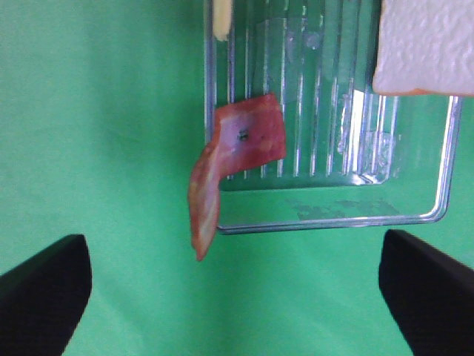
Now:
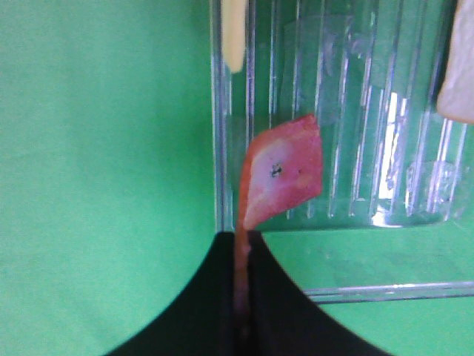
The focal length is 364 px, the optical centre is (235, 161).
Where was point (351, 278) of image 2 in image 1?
[312, 215]
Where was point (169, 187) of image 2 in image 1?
[167, 154]
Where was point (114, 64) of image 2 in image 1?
[124, 53]
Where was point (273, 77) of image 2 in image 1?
[248, 64]
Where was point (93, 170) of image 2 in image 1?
[106, 140]
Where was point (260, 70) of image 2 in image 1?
[238, 58]
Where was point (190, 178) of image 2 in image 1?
[184, 146]
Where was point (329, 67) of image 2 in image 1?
[291, 57]
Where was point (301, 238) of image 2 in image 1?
[274, 196]
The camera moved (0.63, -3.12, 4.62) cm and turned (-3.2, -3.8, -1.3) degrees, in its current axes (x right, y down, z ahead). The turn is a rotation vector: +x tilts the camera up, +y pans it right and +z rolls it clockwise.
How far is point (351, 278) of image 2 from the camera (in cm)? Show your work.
Match in image 1: (312, 215)
Lens distortion: small
With the camera's turn undone = (312, 215) rotated by (3.2, 3.8, 1.3) degrees = (336, 197)
Disparity in y = 197 - 278 = -81 px
Pixels from centre = 197 - 161 = 36 px
Depth = (focal length * move down - pixels from centre * move ahead) / disparity = (364 * (-3.12) - 36 * 4.62) / (-81) = (-1135.68 - 166.32) / (-81) = -1302 / (-81) = 16.1 cm
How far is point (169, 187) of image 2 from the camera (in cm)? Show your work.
Match in image 1: (167, 154)
Lens distortion: small
With the camera's turn undone = (167, 154) rotated by (3.2, 3.8, 1.3) degrees = (192, 133)
Disparity in y = 133 - 187 = -54 px
Pixels from centre = 133 - 161 = -28 px
Depth = (focal length * move down - pixels from centre * move ahead) / disparity = (364 * (-3.12) - (-28) * 4.62) / (-54) = (-1135.68 - (-129.36)) / (-54) = -1006.32 / (-54) = 18.6 cm
